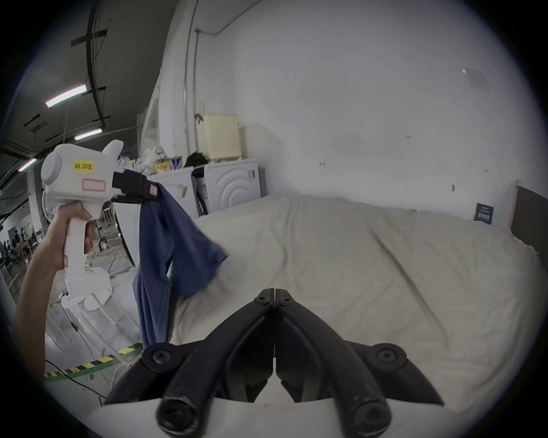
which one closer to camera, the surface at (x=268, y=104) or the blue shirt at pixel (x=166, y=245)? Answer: The blue shirt at pixel (x=166, y=245).
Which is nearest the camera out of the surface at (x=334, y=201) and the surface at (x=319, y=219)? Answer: The surface at (x=319, y=219).
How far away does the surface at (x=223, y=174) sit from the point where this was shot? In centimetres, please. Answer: 120.1 cm.
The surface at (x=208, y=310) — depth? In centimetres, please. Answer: 30.9 cm.
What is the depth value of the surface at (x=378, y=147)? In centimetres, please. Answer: 85.9 cm.
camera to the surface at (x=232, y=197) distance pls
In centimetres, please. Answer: 130.3 cm.
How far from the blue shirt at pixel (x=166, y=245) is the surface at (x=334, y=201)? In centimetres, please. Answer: 100.1 cm.
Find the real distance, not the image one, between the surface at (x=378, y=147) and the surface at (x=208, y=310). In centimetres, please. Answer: 120.8 cm.
